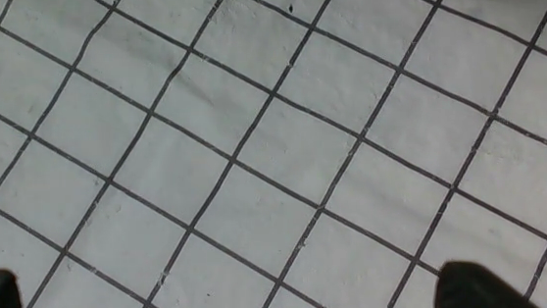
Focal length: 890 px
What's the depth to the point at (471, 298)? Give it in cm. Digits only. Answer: 10.6
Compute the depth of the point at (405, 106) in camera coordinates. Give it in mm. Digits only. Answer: 431
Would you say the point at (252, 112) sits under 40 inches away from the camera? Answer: Yes.
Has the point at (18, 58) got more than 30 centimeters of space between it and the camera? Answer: Yes.
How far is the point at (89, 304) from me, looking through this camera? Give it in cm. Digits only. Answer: 41.5
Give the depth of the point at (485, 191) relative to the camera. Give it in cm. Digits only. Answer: 42.0
